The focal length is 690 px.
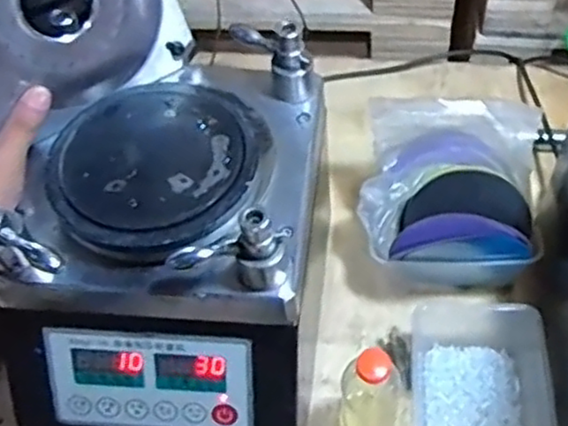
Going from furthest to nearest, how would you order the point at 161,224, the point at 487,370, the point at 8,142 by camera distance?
the point at 487,370 → the point at 8,142 → the point at 161,224

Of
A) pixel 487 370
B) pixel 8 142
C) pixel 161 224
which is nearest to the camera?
pixel 161 224

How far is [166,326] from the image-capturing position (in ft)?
1.682

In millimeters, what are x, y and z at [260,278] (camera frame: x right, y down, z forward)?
(-15, 44, 465)

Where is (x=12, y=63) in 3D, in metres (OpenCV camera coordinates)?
(-0.195, -0.109, 0.525)

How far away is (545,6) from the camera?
0.928 metres

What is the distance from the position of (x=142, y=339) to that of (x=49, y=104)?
0.192 m

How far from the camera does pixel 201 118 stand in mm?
521

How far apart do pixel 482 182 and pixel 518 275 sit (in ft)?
0.399

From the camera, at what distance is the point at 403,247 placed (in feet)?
2.107

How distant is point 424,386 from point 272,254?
0.278 m

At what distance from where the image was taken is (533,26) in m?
0.956

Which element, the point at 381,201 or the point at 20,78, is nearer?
the point at 20,78

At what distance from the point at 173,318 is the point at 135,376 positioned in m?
0.063

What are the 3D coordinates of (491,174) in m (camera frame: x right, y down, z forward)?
(0.202, -0.037, 0.648)

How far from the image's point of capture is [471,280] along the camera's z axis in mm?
704

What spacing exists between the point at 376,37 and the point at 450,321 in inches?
21.41

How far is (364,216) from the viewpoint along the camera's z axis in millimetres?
682

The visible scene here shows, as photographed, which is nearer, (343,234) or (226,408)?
(226,408)

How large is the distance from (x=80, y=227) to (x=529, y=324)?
42.6cm

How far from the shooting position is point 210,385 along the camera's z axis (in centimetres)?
52.6

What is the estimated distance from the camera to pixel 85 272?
0.506 meters

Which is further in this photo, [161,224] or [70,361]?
[70,361]
